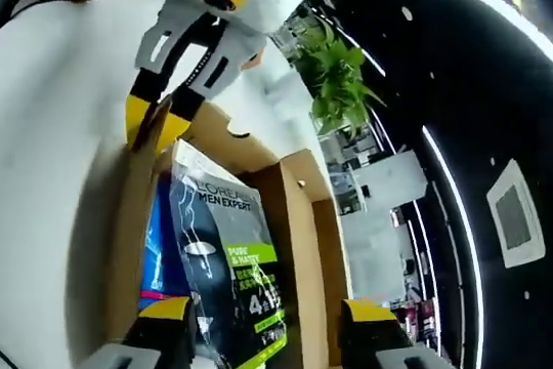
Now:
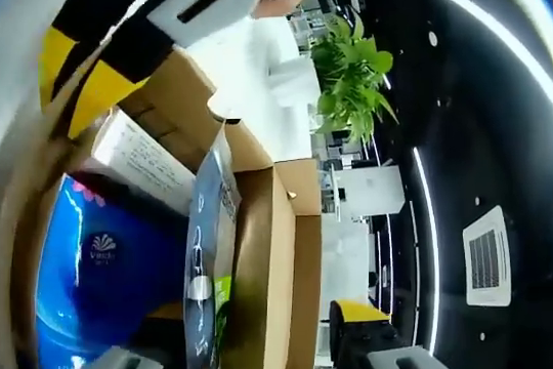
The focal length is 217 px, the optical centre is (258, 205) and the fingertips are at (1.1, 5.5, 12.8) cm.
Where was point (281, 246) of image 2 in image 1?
[300, 232]
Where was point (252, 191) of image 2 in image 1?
[268, 186]
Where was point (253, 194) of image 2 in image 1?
[269, 188]
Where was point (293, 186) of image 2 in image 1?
[301, 175]
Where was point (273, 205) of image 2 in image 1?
[286, 195]
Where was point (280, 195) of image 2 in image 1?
[291, 185]
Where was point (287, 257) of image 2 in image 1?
[309, 243]
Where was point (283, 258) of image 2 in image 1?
[304, 244]
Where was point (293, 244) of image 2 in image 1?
[314, 229]
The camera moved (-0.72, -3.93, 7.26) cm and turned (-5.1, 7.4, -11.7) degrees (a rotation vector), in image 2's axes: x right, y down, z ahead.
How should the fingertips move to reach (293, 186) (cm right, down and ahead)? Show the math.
Same point in image 1: (301, 175)
Lens distortion: small
Corrected for the turn = (301, 175) rotated by (5.1, -7.4, 11.7) degrees = (280, 162)
Parallax in y = 162 − 186 = -24 px
Pixels from centre = 162 − 205 = -43 px
Depth = (focal length × move down − pixels from centre × move ahead) ÷ parallax = (217 × (-3.93) − (-43) × 7.26) ÷ (-24) = (-852.81 − (-312.18)) ÷ (-24) = -540.63 ÷ (-24) = 22.5 cm
Right of the camera = (x − centre x) × depth ÷ focal length = (293 − 258) × 22.5 ÷ 217 = 3.6 cm
Down from the camera = (y − centre y) × depth ÷ focal length = (186 − 205) × 22.5 ÷ 217 = -2.0 cm
From the fingertips = (right, down, depth) − fingertips = (3.6, -2.0, 22.5) − (1.1, 5.5, 12.8) = (2.5, -7.5, 9.7) cm
Would closing now pinch that exact spot? no
